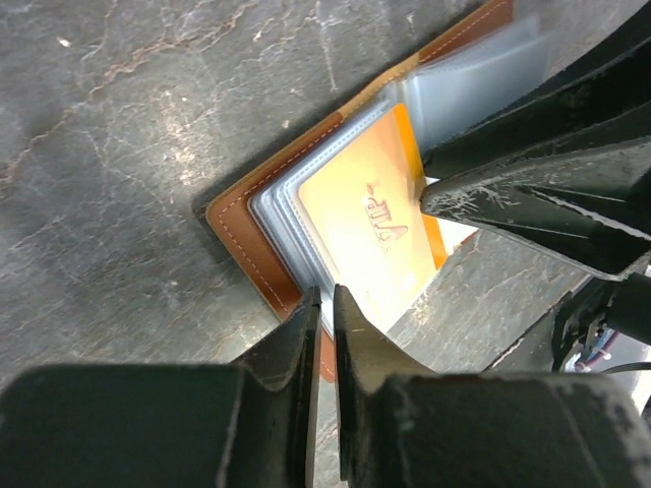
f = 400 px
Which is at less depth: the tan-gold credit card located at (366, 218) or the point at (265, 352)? The point at (265, 352)
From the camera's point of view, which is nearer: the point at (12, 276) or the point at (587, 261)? The point at (12, 276)
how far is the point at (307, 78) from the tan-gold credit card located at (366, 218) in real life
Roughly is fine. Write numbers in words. Five centimetres
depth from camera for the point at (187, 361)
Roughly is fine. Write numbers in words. Fourteen centimetres
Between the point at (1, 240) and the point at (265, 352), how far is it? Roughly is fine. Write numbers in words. Seven centimetres
